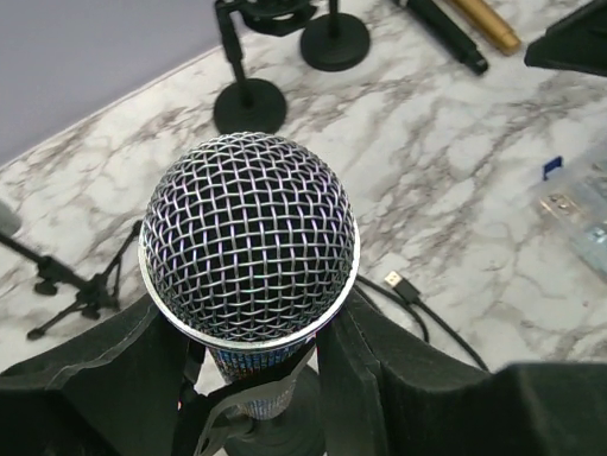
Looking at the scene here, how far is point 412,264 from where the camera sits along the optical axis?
56.4 cm

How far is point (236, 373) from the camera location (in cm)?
13.9

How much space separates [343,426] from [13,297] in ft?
2.06

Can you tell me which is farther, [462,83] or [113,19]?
[462,83]

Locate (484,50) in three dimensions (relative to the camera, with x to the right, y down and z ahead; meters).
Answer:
(0.263, -0.259, 0.688)

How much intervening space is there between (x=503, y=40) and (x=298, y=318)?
0.69m

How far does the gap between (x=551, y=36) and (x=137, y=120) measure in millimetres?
572

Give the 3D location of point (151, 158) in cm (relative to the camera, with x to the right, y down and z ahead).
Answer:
(-22.0, -10.0, 66.0)

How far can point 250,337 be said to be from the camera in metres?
0.10

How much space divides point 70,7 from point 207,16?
0.20m

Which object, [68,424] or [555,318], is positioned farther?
[555,318]

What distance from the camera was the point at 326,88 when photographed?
68.5 centimetres

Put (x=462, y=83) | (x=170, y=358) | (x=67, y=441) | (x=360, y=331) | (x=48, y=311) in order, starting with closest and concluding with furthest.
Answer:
(x=67, y=441)
(x=360, y=331)
(x=170, y=358)
(x=48, y=311)
(x=462, y=83)

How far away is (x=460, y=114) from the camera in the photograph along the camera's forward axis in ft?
2.12

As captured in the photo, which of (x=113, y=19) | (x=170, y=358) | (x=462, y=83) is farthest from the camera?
(x=462, y=83)

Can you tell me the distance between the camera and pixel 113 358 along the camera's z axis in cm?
7.8

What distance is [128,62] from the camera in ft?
2.23

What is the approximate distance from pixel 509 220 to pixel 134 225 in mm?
476

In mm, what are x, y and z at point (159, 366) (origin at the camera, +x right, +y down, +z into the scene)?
(-33, 32, 105)

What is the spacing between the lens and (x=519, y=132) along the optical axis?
0.63 metres

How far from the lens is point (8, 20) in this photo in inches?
21.38

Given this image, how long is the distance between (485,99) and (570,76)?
12.2cm

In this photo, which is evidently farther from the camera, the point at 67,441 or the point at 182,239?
the point at 182,239
